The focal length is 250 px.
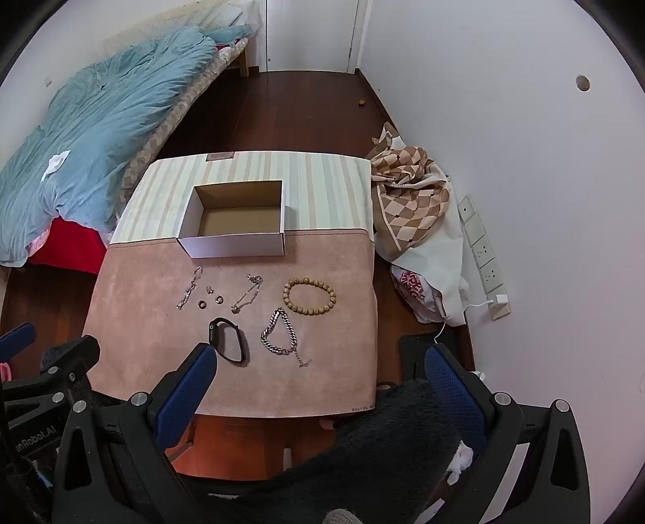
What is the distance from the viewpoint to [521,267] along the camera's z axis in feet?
1.74

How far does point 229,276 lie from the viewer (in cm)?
40.9

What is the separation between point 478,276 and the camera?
0.72 metres

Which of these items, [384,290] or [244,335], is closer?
[244,335]

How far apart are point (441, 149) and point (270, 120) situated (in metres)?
1.06

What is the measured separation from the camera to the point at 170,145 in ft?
3.95

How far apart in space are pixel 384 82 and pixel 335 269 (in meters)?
1.66

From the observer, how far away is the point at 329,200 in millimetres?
498

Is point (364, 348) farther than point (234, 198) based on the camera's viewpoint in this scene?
No

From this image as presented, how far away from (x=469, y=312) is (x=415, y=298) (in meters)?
0.23

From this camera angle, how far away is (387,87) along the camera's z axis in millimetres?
1297

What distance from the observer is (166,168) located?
517 millimetres

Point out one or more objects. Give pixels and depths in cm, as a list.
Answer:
- box [233,246]: 39.2 cm
- watch [228,338]: 36.5 cm

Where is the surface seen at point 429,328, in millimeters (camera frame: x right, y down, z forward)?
(403, 200, 843)

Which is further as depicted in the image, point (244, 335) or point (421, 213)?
point (421, 213)

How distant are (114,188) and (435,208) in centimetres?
97.9

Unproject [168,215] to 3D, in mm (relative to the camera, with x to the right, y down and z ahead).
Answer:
(-329, -128, 455)

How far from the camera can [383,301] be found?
2.879ft
